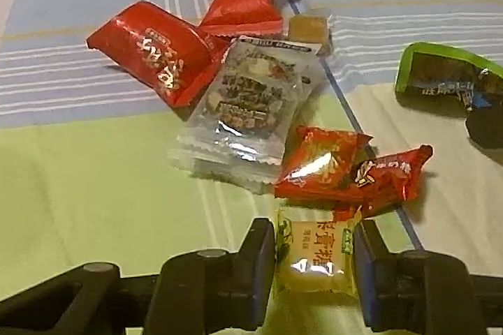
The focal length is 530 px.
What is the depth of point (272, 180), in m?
0.199
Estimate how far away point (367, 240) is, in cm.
12.4
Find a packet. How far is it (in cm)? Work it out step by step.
Position in the image: (149, 42)
Edge pixels: (135, 77), (179, 18)
Size in the image = √((179 - 135)² + (77 - 18)²) = 74 px
Real size ≈ 3.5 cm
Distance from the camera = focal length × real size / size in the image = 530 × 3.5 / 74 = 25.1 cm
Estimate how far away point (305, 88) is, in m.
0.237
